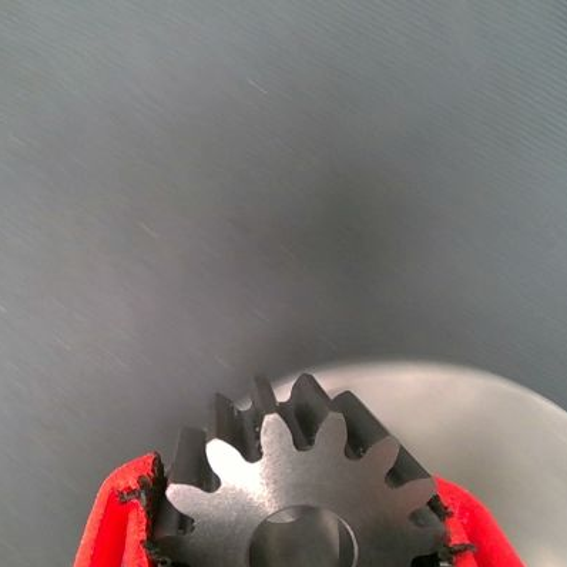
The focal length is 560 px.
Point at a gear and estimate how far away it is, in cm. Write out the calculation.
Position in the image: (298, 523)
Endpoints: (169, 501), (416, 558)
Apparent size = √((416 − 169)² + (558 − 501)²) = 253 px
True size ≈ 3.6 cm
Distance from the camera = focal length × true size / apparent size = 560 × 3.6 / 253 = 8.0 cm
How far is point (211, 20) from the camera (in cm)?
11.5
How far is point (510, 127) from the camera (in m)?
0.121
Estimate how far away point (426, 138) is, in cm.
12.1
